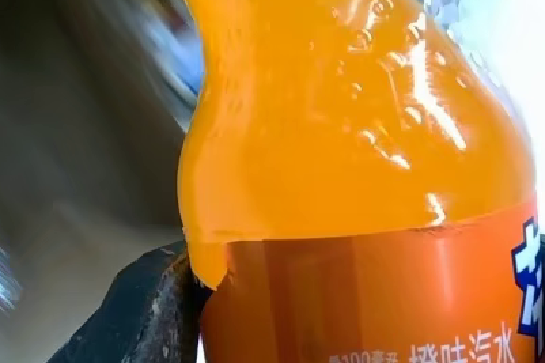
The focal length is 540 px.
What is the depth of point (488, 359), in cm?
7.3
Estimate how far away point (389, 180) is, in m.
0.071
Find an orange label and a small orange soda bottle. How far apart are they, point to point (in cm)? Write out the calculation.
Orange label: at (375, 359), depth ≈ 6.9 cm
Small orange soda bottle: at (358, 171), depth ≈ 7.1 cm
Difference in the image plane ≈ 2.4 cm
Depth difference = 7.1 - 6.9 = 0.2 cm
Total distance = sqrt(difference in the image plane^2 + depth difference^2) = sqrt(2.4^2 + 0.2^2) = 2.4 cm
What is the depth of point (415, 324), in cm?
6.9
